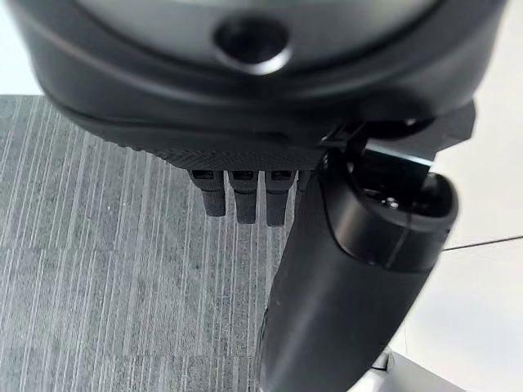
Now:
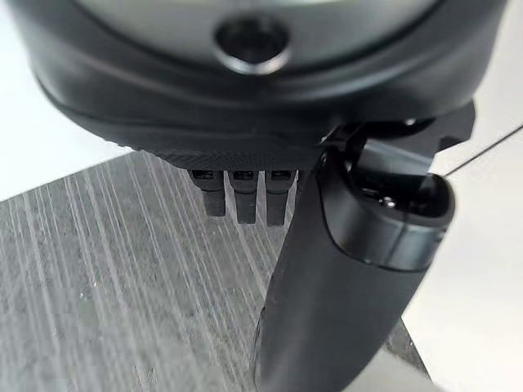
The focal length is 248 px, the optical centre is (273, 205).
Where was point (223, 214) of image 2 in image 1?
on the gripper
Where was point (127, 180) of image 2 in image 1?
hidden
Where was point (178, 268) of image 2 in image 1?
[201, 222]
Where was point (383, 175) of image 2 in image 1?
on the gripper
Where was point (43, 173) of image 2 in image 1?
hidden
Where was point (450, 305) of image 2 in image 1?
[436, 360]
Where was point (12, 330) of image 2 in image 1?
[34, 213]
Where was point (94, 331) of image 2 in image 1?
[107, 244]
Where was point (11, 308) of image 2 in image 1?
[41, 193]
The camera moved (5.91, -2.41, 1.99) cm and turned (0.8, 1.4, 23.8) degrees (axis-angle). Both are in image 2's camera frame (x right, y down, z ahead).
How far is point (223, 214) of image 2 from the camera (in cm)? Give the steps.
Same point in image 1: it moves with the camera, so can't triangulate
Estimated depth: about 15.0 cm
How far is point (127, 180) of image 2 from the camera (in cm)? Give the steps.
Same point in image 1: hidden, so can't triangulate
Estimated depth: about 56.7 cm
